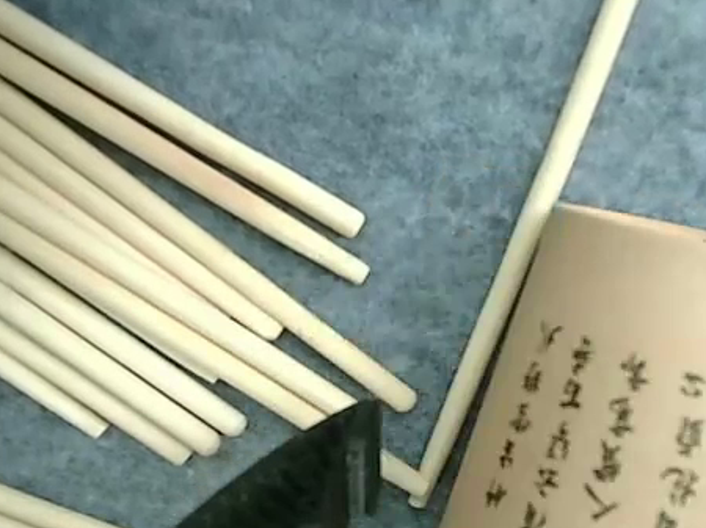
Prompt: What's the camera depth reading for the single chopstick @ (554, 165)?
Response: 13.1 cm

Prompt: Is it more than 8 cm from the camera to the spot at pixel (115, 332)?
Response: yes

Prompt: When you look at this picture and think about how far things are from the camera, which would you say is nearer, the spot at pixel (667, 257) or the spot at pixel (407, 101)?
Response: the spot at pixel (667, 257)

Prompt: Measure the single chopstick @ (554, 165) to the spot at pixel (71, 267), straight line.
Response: 9.6 cm

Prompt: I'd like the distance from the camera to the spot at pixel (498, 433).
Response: 11.1 cm

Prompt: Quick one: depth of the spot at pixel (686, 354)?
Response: 8.9 cm

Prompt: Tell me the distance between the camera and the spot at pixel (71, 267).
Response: 14.5 cm

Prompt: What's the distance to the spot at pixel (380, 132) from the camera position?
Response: 13.9 cm

